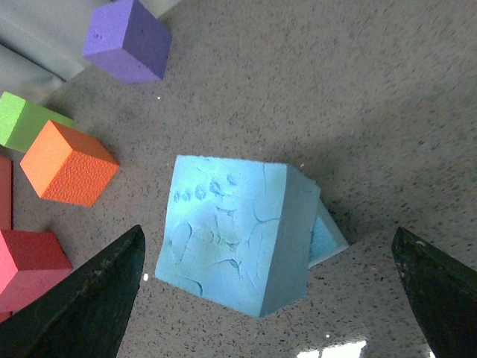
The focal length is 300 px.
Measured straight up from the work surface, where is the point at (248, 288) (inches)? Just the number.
4.8

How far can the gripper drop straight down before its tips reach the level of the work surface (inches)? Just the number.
5.4

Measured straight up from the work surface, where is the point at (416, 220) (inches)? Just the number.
0.0

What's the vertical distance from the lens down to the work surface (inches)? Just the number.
9.3

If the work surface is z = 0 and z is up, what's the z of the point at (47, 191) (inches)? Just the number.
2.2

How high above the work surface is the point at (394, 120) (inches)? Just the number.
0.0

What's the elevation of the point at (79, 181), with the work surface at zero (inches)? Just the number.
1.3

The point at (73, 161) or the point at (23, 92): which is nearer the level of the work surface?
point at (23, 92)

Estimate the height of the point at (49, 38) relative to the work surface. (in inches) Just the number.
2.1

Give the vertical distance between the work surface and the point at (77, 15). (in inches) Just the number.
2.3

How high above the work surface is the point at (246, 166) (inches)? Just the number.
4.8

